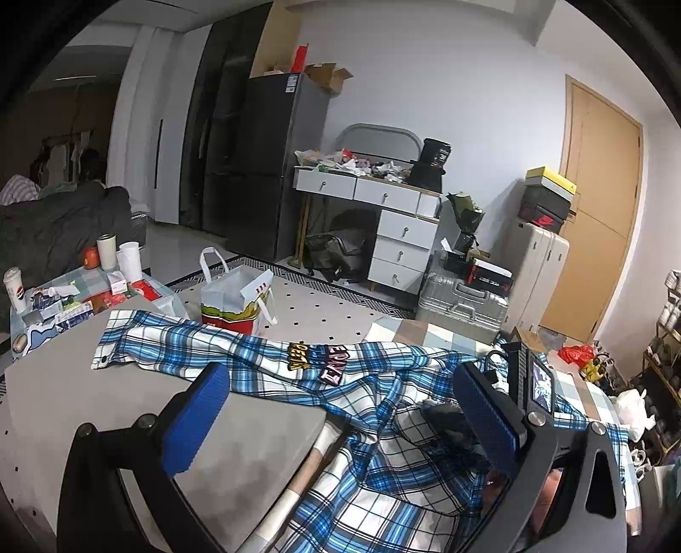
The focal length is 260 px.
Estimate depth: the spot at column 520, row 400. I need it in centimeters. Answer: Roughly 17.6 centimeters.
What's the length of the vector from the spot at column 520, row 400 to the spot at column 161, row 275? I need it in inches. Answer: It's about 70.6 inches.
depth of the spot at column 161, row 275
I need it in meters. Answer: Approximately 1.393 meters.
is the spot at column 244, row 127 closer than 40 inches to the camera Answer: Nope
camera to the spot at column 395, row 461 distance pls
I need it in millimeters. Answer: It's about 259 millimeters away.
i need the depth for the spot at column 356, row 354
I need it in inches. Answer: It's roughly 15.7 inches from the lens.
